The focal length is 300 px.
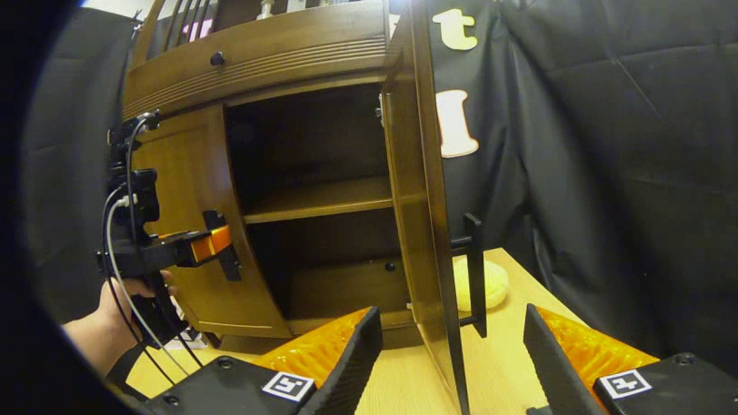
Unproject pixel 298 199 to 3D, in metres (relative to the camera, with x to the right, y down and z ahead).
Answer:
(-0.148, -0.017, 0.597)

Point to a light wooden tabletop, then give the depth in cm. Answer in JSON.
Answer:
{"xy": [495, 372], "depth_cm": 44.0}

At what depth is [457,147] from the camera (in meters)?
1.147

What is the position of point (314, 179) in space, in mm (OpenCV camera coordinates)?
(-158, -88, 831)

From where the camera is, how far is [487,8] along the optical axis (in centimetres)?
105.8

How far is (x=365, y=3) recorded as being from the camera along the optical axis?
14.57 inches

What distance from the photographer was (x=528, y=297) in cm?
64.2

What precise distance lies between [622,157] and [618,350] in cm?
85.0

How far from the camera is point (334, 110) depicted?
0.776 meters

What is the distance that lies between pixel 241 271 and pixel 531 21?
54.11 inches

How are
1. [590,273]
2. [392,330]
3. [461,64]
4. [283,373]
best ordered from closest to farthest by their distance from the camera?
[283,373] < [392,330] < [590,273] < [461,64]

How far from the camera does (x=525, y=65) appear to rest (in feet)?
3.160

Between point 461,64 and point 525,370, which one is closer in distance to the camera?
point 525,370

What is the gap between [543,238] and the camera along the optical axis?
40.03 inches

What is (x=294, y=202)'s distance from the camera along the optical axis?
0.573 metres

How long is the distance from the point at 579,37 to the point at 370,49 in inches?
30.85

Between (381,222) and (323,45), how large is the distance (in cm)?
63.0

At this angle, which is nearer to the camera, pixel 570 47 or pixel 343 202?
pixel 343 202
